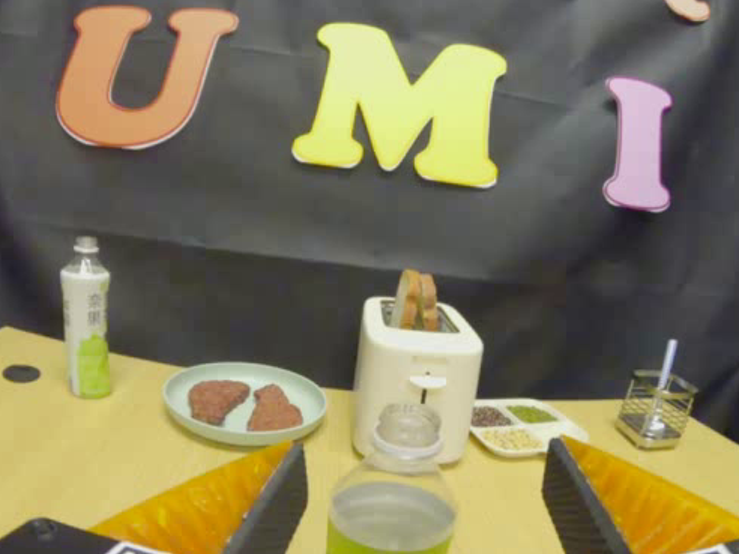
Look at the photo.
Tell me the distance between the camera and the plate at 244,406. A rough figure will do. Answer: Approximately 58 cm
How far off is the toaster at 418,359 from whoever took this picture? A rough figure will do. Answer: Approximately 46 cm
Point 331,392 is how far from the camera? A rough figure will do. Answer: Approximately 71 cm
Camera-to-point 433,17 range? A rough figure will do. Answer: Approximately 74 cm
What is the Euclidean distance between the plate at 244,406 and point 193,56? A rough figure will do. Answer: Approximately 63 cm
Measure the toaster at 418,359 to point 331,392, straight line. A rough figure will do. Answer: Approximately 30 cm
distance from camera to point 694,224? A rough figure will do. Answer: Approximately 82 cm
